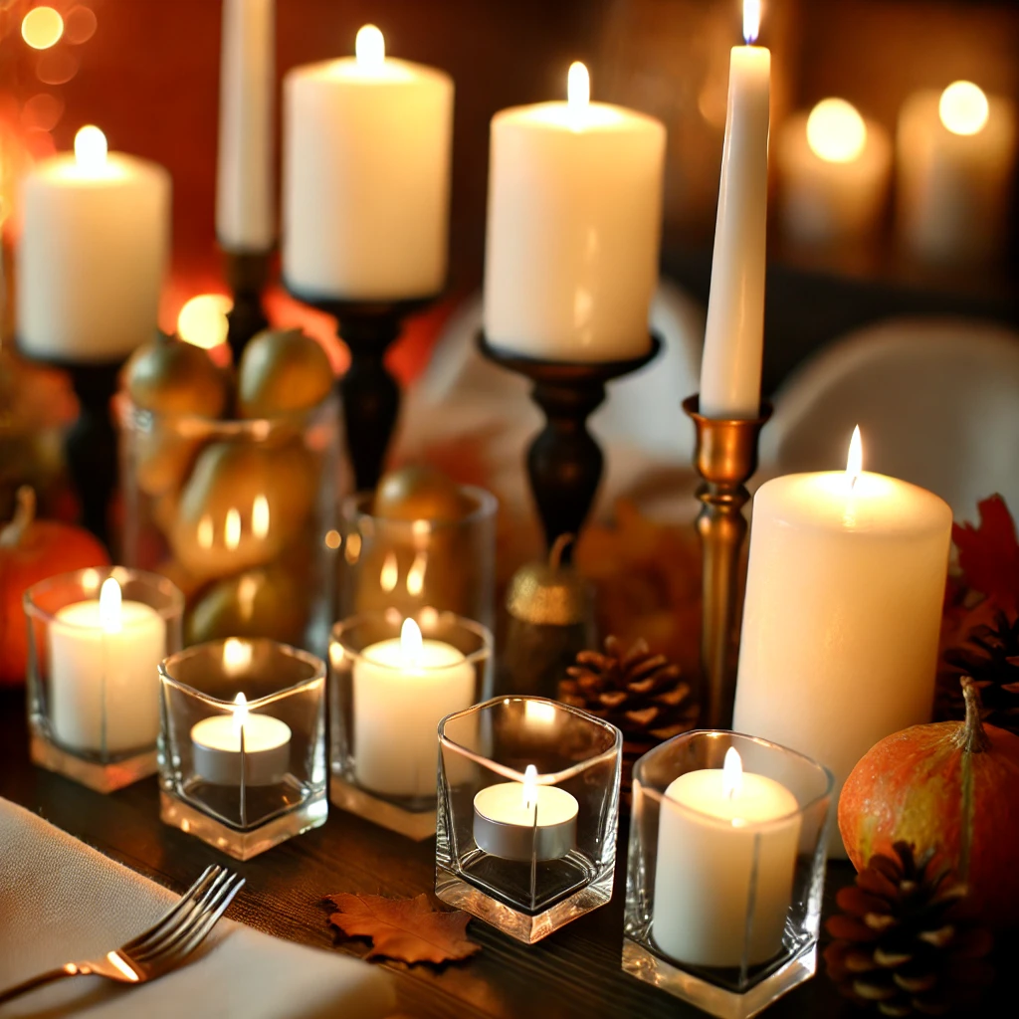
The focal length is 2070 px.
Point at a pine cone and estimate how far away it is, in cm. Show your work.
Pixel: (632, 696)
Endpoints: (577, 657), (687, 730)
Size in the image = sqrt((687 - 577)**2 + (730 - 657)**2) = 132 px
Real size ~ 5.3 cm
Distance from the camera = focal length * real size / size in the image = 2070 * 5.3 / 132 = 83.1 cm
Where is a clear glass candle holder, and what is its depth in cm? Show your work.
Pixel: (526, 813)
Endpoints: (522, 939), (531, 697)
Size in the image = sqrt((531 - 522)**2 + (939 - 697)**2) = 242 px
Real size ~ 8.8 cm
Distance from the camera = focal length * real size / size in the image = 2070 * 8.8 / 242 = 75.3 cm
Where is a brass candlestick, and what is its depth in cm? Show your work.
Pixel: (722, 548)
Endpoints: (716, 725), (725, 423)
Size in the image = sqrt((725 - 716)**2 + (725 - 423)**2) = 302 px
Real size ~ 12.0 cm
Distance from the camera = focal length * real size / size in the image = 2070 * 12.0 / 302 = 82.3 cm
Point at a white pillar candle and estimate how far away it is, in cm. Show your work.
Pixel: (840, 613)
Endpoints: (834, 849), (858, 430)
Size in the image = sqrt((858 - 834)**2 + (849 - 430)**2) = 420 px
Real size ~ 15.7 cm
Distance from the camera = focal length * real size / size in the image = 2070 * 15.7 / 420 = 77.4 cm
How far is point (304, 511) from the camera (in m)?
0.94
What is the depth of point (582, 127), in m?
0.87
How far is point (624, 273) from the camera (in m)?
0.89
